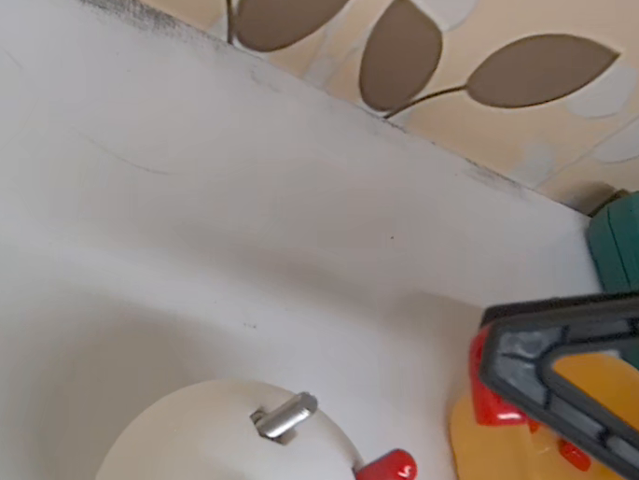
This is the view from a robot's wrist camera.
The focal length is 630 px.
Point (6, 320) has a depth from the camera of 282 millimeters.
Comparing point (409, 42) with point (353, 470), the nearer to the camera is point (353, 470).
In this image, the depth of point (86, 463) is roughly 271 millimeters.
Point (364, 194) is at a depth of 509 millimeters.
